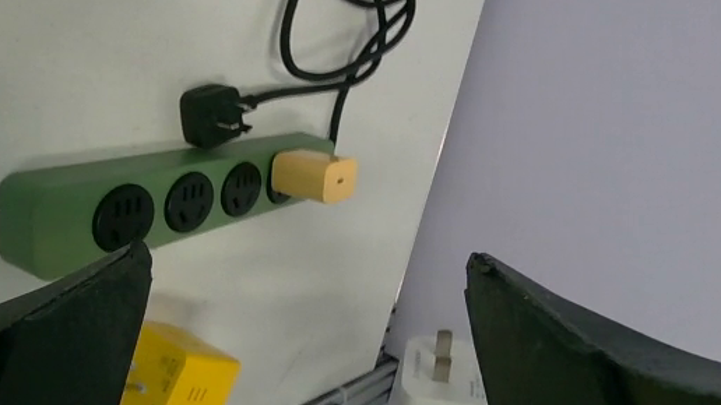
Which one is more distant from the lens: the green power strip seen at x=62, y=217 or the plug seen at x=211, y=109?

plug

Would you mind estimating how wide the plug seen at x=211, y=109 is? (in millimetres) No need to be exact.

40

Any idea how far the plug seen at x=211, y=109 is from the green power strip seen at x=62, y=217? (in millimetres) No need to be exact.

111

